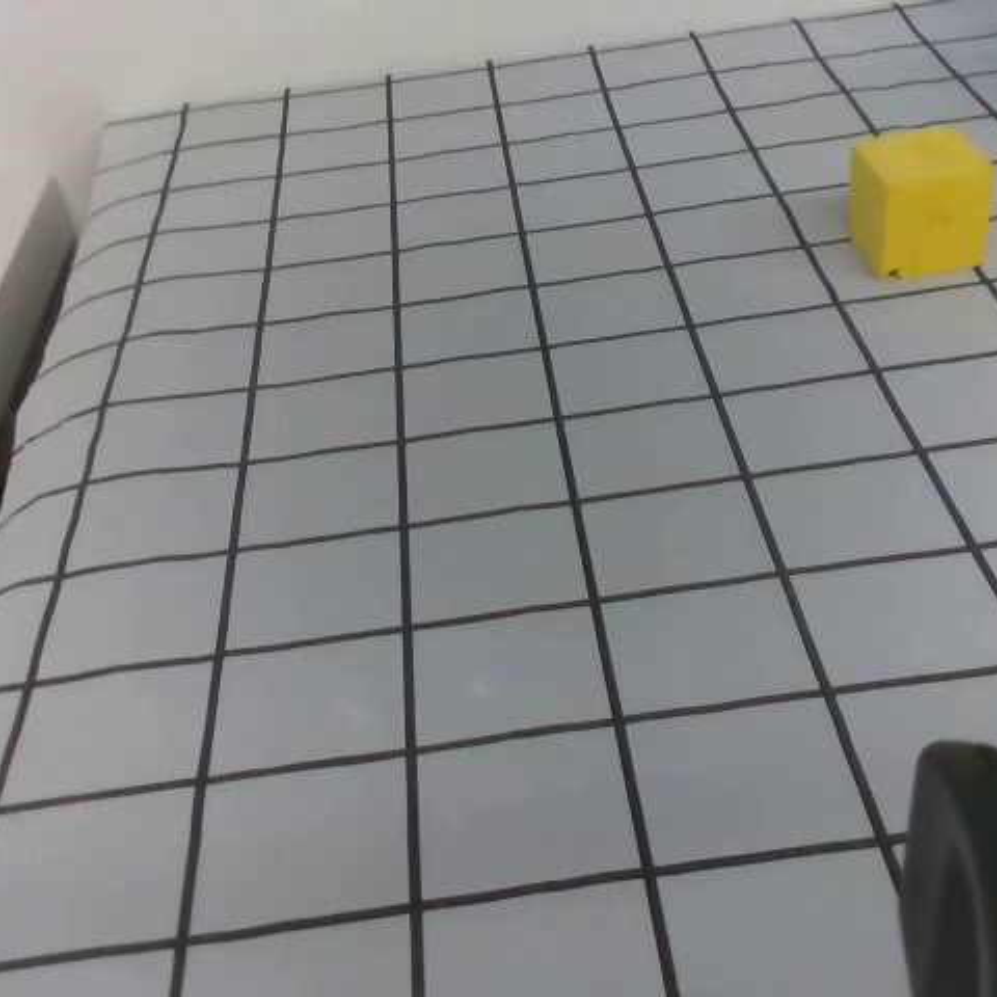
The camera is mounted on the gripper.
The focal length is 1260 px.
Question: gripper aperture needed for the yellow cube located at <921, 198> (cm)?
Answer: Roughly 5.0 cm

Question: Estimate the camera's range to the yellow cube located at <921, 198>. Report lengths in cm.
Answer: Roughly 43.4 cm

